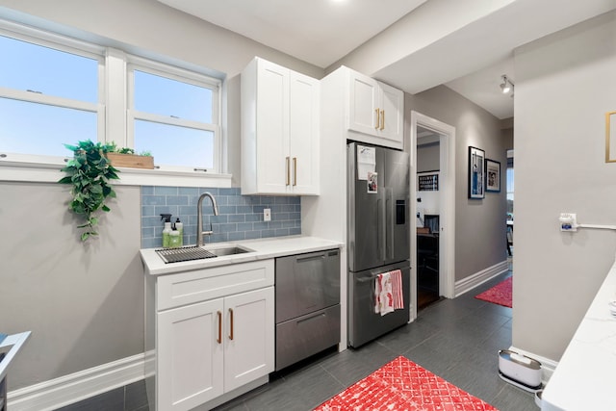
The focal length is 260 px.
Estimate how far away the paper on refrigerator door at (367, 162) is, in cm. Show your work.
Edges: (366, 146), (366, 180)
Real size ≈ 29.6 cm
Size in the image = 180 - 146 = 34 px
Depth = focal length · real size / size in the image = 260 · 29.6 / 34 = 226.4 cm
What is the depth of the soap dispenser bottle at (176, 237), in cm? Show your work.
Edges: (175, 223), (175, 248)
Real size ≈ 18.4 cm
Size in the image = 248 - 223 = 25 px
Depth = focal length · real size / size in the image = 260 · 18.4 / 25 = 191.4 cm
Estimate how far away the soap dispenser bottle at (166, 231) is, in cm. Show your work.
Edges: (166, 214), (166, 248)
Real size ≈ 25.5 cm
Size in the image = 248 - 214 = 34 px
Depth = focal length · real size / size in the image = 260 · 25.5 / 34 = 195.0 cm
